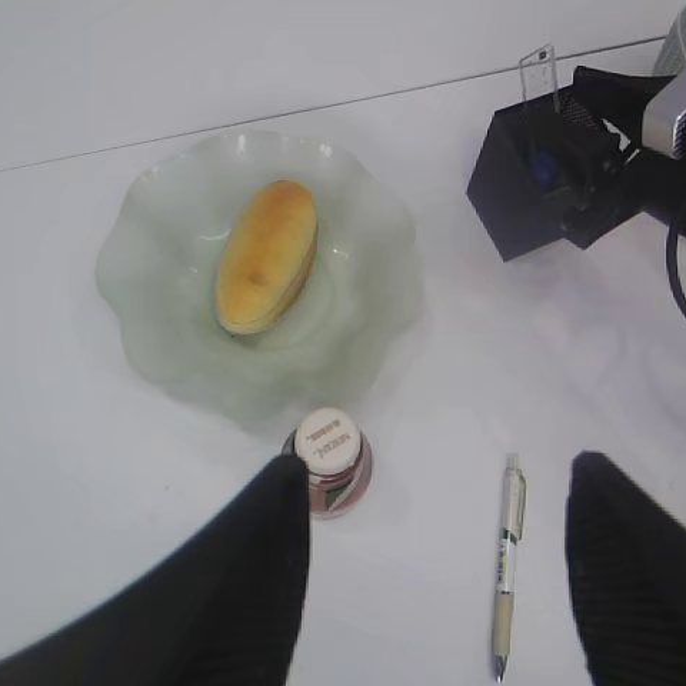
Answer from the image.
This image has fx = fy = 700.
The three-part move needed to put the fingertips on the white pen located at <508, 565> is 5cm right, 26cm down and 29cm forward.
